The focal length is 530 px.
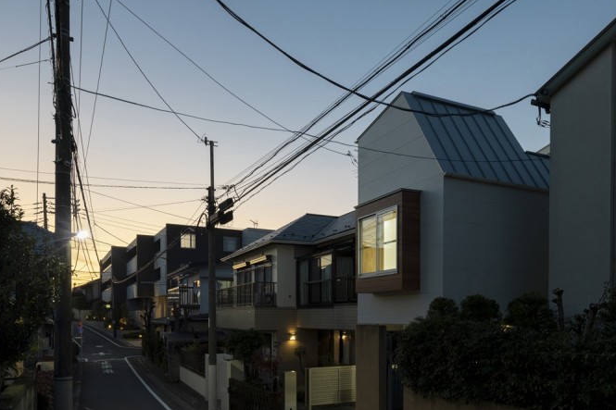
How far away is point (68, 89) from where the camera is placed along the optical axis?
11.2m

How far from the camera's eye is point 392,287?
13715 mm

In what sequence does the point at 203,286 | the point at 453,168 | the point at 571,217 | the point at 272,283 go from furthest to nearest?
the point at 203,286
the point at 272,283
the point at 453,168
the point at 571,217

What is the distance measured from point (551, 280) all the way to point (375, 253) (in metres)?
4.75

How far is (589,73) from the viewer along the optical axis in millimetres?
11033

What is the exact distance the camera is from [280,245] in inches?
957

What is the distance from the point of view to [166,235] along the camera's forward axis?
55733mm

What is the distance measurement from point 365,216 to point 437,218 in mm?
2615

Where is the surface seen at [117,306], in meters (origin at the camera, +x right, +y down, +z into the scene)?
(-26.81, 14.34, 71.98)

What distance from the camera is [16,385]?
7.88m

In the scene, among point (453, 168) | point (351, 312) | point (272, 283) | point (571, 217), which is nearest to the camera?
point (571, 217)

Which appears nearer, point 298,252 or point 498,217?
point 498,217

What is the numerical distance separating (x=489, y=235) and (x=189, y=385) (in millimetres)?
15832

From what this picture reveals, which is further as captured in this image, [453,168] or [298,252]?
[298,252]

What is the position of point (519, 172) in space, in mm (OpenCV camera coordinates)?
(5594, -829, 14474)

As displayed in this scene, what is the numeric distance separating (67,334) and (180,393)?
1271 cm

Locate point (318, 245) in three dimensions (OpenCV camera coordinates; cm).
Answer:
(45, 190, 2413)

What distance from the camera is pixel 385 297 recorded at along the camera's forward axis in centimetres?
1462

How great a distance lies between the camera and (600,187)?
1053cm

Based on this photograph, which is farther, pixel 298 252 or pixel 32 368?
pixel 298 252

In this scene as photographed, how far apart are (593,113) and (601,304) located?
483cm

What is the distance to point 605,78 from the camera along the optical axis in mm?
10650

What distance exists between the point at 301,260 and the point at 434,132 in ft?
38.5
